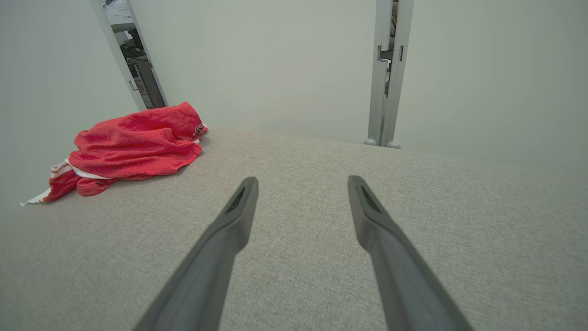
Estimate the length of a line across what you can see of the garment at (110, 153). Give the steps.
Actual size ≈ 9.8 cm
Opposite edges: (102, 122), (118, 180)
Size in the image = √((118 - 102)² + (180 - 122)²) = 60 px
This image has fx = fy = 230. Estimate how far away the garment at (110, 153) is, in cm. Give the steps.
Distance = focal length × actual size / size in the image = 230 × 9.8 / 60 = 37.6 cm
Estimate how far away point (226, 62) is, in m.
0.821
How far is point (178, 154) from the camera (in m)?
0.405
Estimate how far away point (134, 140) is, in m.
0.362
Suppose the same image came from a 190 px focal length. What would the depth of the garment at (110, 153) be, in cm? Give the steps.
Distance = focal length × actual size / size in the image = 190 × 9.8 / 60 = 31.0 cm
